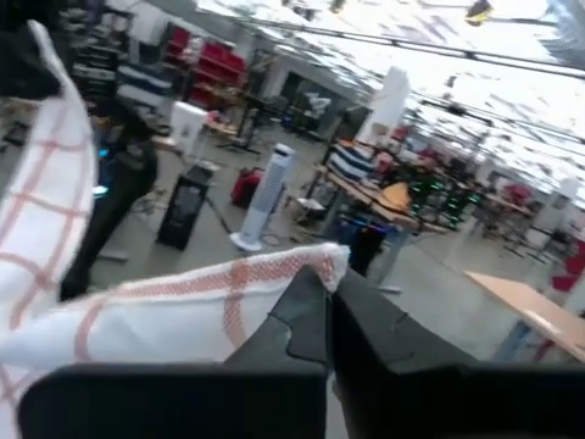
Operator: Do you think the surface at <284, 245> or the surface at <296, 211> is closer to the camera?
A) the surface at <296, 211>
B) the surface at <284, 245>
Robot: B
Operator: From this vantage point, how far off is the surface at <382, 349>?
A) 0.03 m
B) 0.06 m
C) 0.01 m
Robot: B
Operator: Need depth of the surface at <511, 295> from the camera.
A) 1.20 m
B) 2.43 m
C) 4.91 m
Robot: B
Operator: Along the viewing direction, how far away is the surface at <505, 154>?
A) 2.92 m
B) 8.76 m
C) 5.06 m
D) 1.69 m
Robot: C
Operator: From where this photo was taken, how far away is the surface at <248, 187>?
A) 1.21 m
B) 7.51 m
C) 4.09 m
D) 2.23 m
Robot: C
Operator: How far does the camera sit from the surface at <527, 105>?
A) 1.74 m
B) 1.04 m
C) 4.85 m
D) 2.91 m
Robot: C
